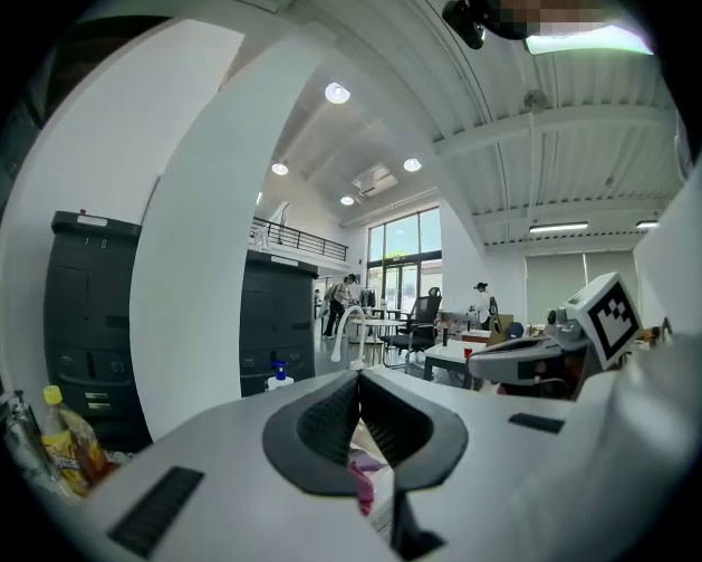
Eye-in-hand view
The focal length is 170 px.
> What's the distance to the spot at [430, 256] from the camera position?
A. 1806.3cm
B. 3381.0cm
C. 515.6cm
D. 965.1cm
C
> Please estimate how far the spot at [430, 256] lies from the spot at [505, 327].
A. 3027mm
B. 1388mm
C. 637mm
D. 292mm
A
